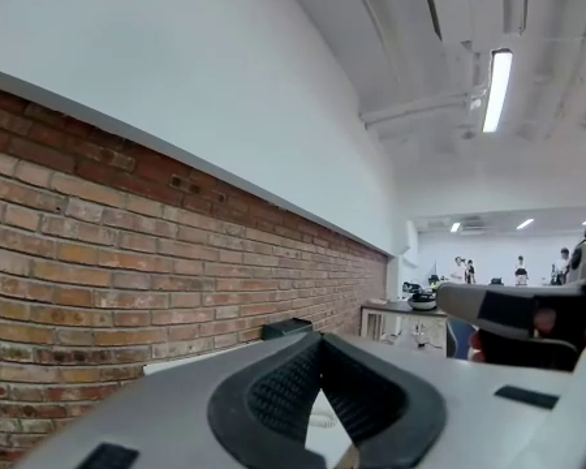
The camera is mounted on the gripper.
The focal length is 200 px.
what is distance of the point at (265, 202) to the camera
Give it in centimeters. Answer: 101.3 cm
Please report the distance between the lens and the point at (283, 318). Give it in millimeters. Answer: 1058 mm
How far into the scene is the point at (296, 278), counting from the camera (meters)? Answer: 1.179 m
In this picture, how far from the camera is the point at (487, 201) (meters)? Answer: 2.358 m
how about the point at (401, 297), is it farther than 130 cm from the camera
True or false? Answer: true
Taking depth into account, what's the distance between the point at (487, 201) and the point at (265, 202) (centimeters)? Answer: 368.8 cm
